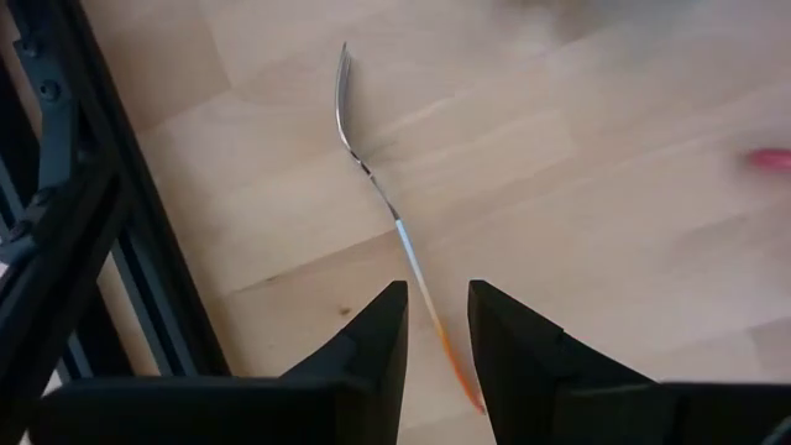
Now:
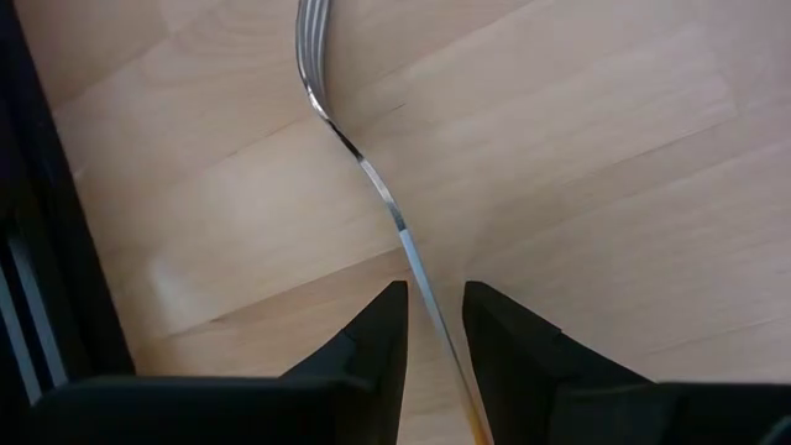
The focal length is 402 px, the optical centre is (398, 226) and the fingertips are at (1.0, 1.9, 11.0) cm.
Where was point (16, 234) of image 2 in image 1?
[132, 225]
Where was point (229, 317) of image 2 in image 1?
[278, 276]
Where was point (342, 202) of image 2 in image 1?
[356, 202]
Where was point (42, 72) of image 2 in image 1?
[129, 107]
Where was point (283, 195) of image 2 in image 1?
[317, 196]
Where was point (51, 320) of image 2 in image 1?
[163, 288]
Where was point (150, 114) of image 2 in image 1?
[217, 140]
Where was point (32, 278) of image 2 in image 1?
[147, 257]
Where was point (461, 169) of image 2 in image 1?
[432, 182]
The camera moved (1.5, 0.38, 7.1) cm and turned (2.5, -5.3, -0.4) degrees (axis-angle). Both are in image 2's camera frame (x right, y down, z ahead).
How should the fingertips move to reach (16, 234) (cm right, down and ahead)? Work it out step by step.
In image 1: (132, 225)
Lens distortion: small
Corrected for the turn = (132, 225) rotated by (-2.5, 5.3, 0.4) degrees = (182, 241)
Parallax in x = 182 − 16 = 166 px
Pixels from centre = 182 − 398 = -216 px
Depth = (focal length × move right − pixels from centre × move ahead) ÷ parallax = (402 × 1.5 − (-216) × 7.1) ÷ 166 = (603 − (-1533.6)) ÷ 166 = 2136.6 ÷ 166 = 12.9 cm
Right of the camera ≈ -12.5 cm
Down from the camera ≈ 0.2 cm
From the fingertips = (right, down, depth) − fingertips = (-12.5, 0.2, 12.9) − (1.0, 1.9, 11.0) = (-13.5, -1.7, 1.9) cm
Would the fingertips close on that exact spot? no
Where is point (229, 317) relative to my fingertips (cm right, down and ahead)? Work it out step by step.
In image 1: (278, 276)
Lens distortion: small
Corrected for the turn = (278, 276) rotated by (-2.5, 5.3, 0.4) degrees = (317, 292)
Parallax in x = 317 − 229 = 88 px
Pixels from centre = 317 − 398 = -81 px
Depth = (focal length × move right − pixels from centre × move ahead) ÷ parallax = (402 × 1.5 − (-81) × 7.1) ÷ 88 = (603 − (-575.1)) ÷ 88 = 1178.1 ÷ 88 = 13.4 cm
Right of the camera = (x − centre x) × depth ÷ focal length = (229 − 398) × 13.4 ÷ 402 = -5.6 cm
Down from the camera = (y − centre y) × depth ÷ focal length = (317 − 226) × 13.4 ÷ 402 = 3.0 cm
From the fingertips = (right, down, depth) − fingertips = (-5.6, 3.0, 13.4) − (1.0, 1.9, 11.0) = (-6.6, 1.1, 2.4) cm
Would the fingertips close on that exact spot? no
